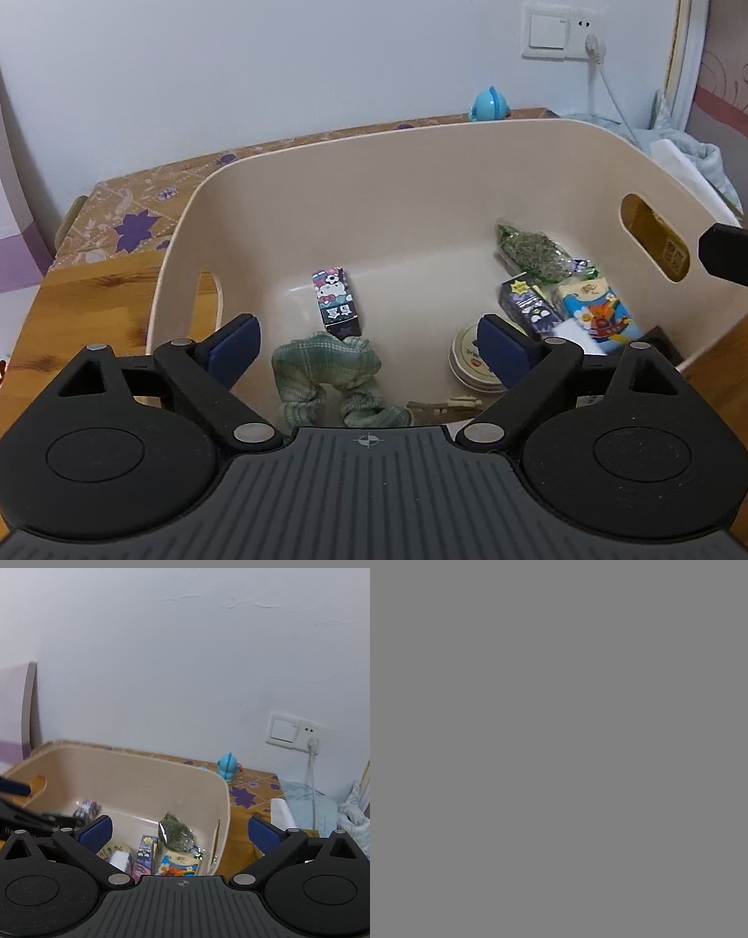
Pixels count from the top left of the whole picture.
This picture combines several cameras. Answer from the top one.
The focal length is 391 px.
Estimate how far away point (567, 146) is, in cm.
27.2
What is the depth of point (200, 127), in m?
0.497
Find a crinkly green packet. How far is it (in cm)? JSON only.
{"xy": [530, 248], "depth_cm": 28.4}
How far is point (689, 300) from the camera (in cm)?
18.2
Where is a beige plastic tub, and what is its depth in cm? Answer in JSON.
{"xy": [423, 178], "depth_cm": 27.4}
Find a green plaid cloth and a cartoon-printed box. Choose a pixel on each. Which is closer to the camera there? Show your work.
Green plaid cloth: pixel (324, 367), depth ≈ 20.2 cm
Cartoon-printed box: pixel (336, 303), depth ≈ 26.5 cm
Comparison: 20.2 < 26.5
Closer to the camera: green plaid cloth
